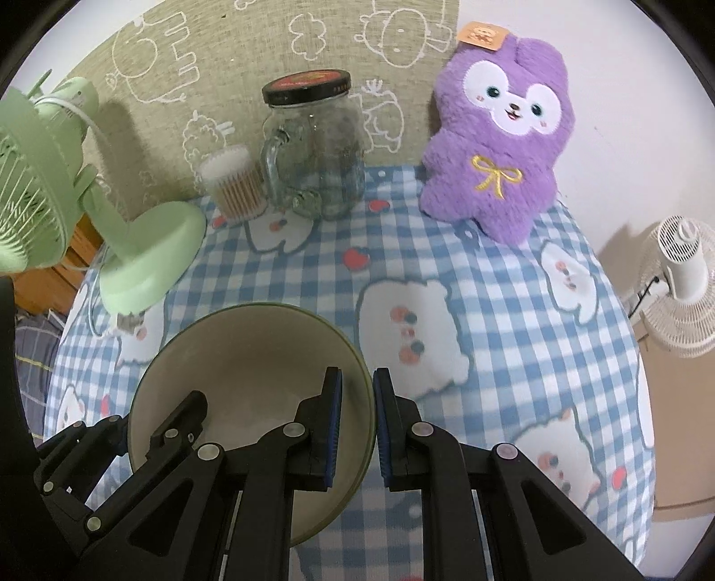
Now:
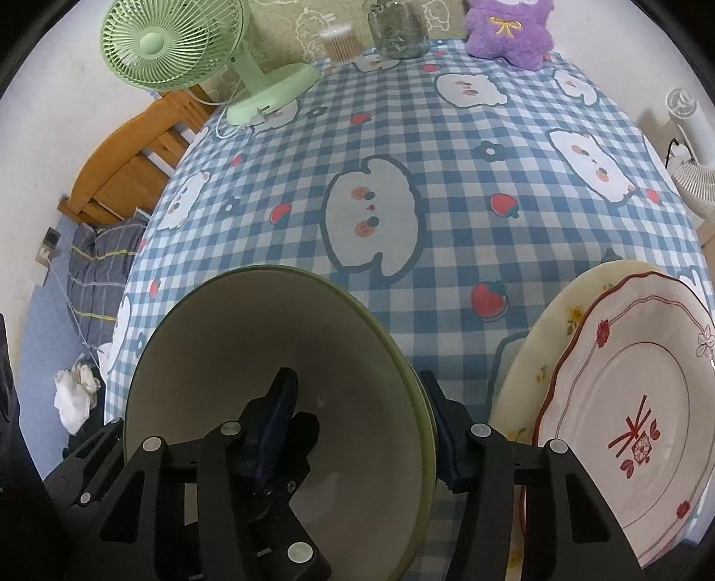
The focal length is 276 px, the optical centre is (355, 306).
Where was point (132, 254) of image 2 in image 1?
[47, 368]
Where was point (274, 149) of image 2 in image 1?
hidden
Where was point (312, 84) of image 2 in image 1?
[187, 267]
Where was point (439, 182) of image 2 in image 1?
[336, 565]
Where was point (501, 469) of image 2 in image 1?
on the gripper
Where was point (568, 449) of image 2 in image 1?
on the gripper
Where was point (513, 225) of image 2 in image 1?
out of view
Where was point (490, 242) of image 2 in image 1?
out of view
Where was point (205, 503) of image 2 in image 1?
on the gripper
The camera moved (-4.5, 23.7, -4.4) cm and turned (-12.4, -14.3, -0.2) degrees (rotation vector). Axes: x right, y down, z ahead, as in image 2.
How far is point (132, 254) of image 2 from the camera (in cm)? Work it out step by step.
In image 1: (47, 368)
Lens distortion: too large to triangulate
Estimated depth ~ 65.5 cm
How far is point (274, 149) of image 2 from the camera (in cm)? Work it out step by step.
In image 1: hidden, so can't triangulate
Estimated depth ~ 27.1 cm
